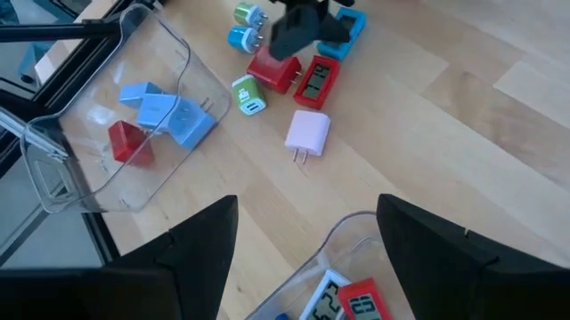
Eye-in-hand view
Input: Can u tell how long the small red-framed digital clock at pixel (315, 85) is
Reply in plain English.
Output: I'd say 6.6 centimeters.
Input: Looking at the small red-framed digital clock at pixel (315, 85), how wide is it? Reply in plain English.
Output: Maybe 3.7 centimeters.
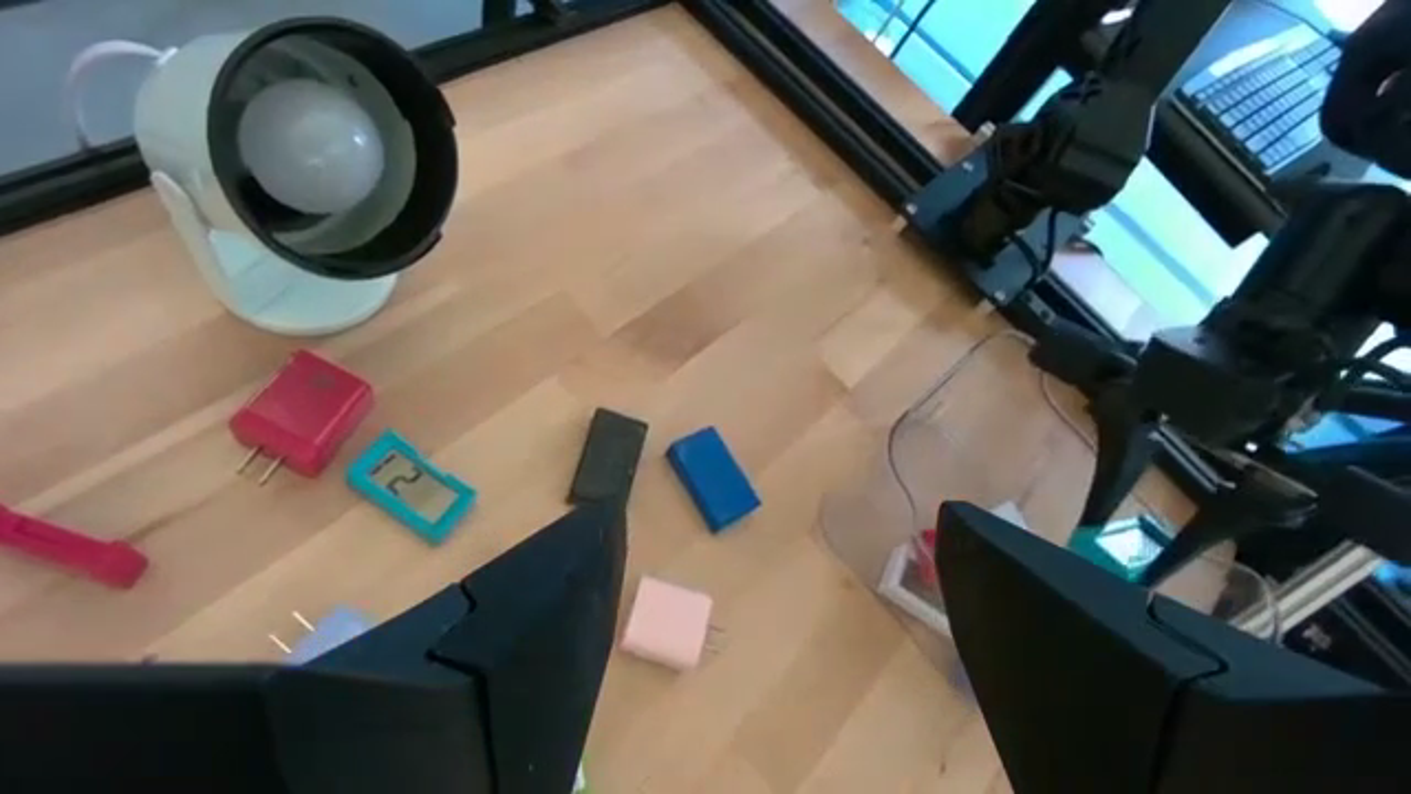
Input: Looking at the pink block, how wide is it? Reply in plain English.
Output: Maybe 4.3 centimeters.
